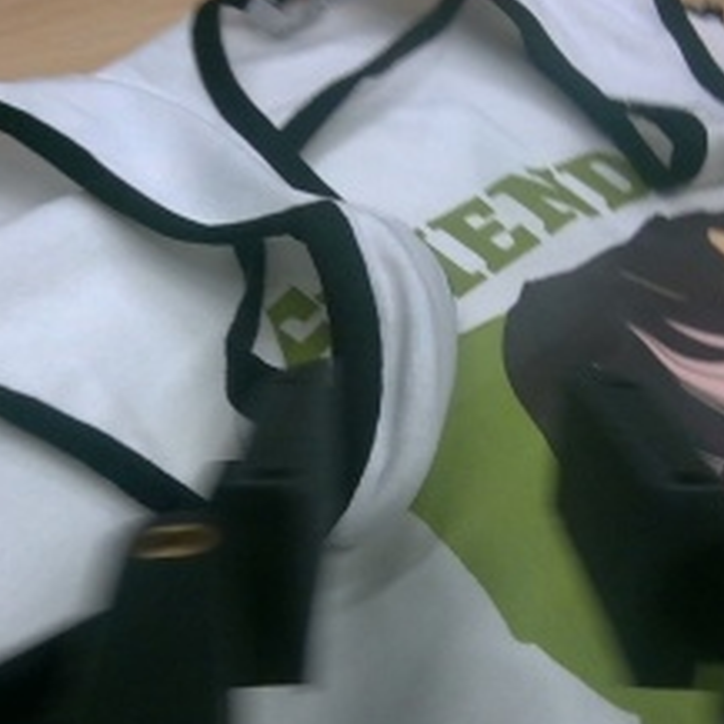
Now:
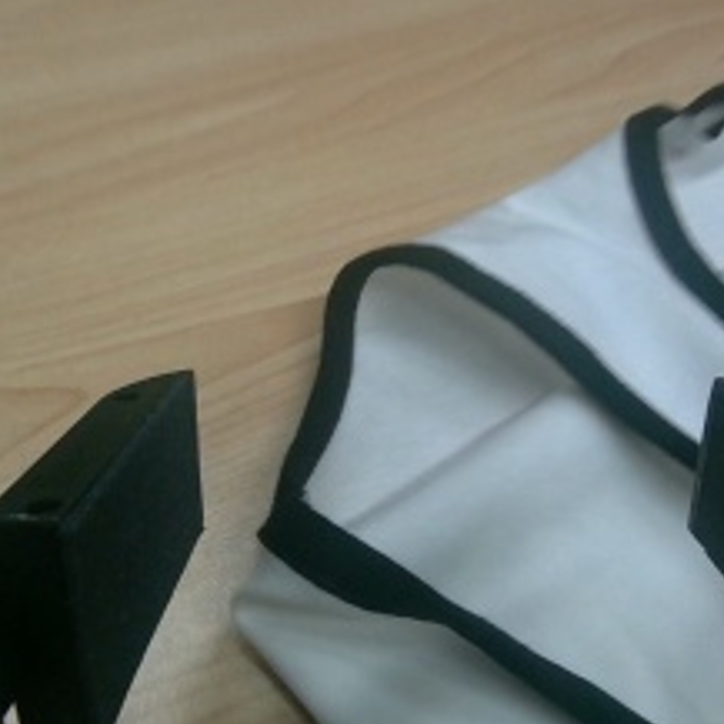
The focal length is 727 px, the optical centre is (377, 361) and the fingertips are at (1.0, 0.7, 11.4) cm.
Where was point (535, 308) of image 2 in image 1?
[37, 126]
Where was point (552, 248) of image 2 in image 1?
[87, 89]
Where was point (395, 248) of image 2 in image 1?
out of view
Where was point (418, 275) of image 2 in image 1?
out of view
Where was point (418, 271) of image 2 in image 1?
out of view
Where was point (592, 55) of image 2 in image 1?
out of view
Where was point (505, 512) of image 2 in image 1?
out of view
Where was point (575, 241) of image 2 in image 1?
[121, 87]
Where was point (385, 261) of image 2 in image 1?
out of view
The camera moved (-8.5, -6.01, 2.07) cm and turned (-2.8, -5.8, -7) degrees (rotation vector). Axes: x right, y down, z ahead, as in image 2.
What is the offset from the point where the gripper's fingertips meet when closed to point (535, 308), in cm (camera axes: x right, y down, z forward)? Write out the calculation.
In image 1: (37, 126)
Lens distortion: small
Without the rotation = (37, 126) rotated by (2.8, 5.8, 7) degrees = (150, 61)
Disparity in x = 150 − 535 = -385 px
Pixels from centre = 150 − 377 = -227 px
Depth = (focal length × move right − pixels from centre × move ahead) ÷ disparity = (727 × (-8.5) − (-227) × 2.07) ÷ (-385) = (-6179.5 − (-469.89)) ÷ (-385) = -5709.61 ÷ (-385) = 14.8 cm
Right of the camera = (x − centre x) × depth ÷ focal length = (535 − 377) × 14.8 ÷ 727 = 3.2 cm
Down from the camera = (y − centre y) × depth ÷ focal length = (308 − 361) × 14.8 ÷ 727 = -1.1 cm
Offset = (right, down, depth) − fingertips = (3.2, -1.1, 14.8) − (1.0, 0.7, 11.4) = (2.2, -1.8, 3.4) cm
Between the fingers? no
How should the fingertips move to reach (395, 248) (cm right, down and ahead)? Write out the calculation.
In image 1: out of view, so can't triangulate
Depth ≈ 16.4 cm
Right of the camera = (x − centre x) × depth ÷ focal length = (395 − 377) × 16.4 ÷ 727 = 0.4 cm
Down from the camera = (y − centre y) × depth ÷ focal length = (248 − 361) × 16.4 ÷ 727 = -2.5 cm
Offset = (right, down, depth) − fingertips = (0.4, -2.5, 16.4) − (1.0, 0.7, 11.4) = (-0.6, -3.2, 5.0) cm
Between the fingers? no
